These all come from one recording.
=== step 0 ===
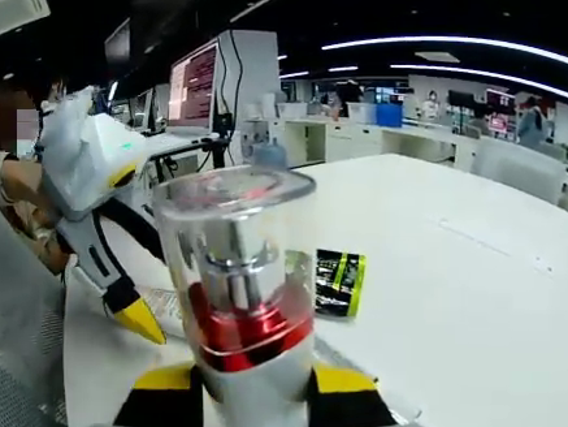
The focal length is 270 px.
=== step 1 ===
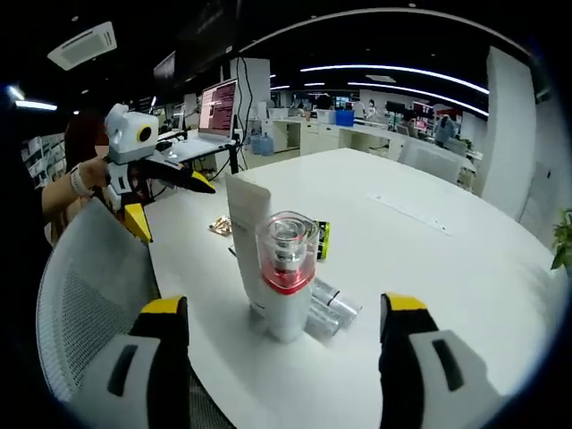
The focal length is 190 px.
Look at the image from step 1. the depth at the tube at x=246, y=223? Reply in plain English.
I'd estimate 15.7 cm.
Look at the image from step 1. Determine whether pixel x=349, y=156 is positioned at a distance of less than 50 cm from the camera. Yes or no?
No.
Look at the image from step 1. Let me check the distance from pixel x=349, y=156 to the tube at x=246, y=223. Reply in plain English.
approx 91.9 cm
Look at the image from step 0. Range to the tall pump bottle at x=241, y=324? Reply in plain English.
It's about 6.5 cm away.
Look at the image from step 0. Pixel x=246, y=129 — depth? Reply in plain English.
422.2 cm from the camera.
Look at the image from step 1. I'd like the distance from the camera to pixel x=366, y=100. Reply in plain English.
Around 444.5 cm.
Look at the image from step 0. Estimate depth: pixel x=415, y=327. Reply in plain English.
22.1 cm, roughly.
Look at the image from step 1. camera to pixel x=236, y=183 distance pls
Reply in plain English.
I'd say 15.2 cm.
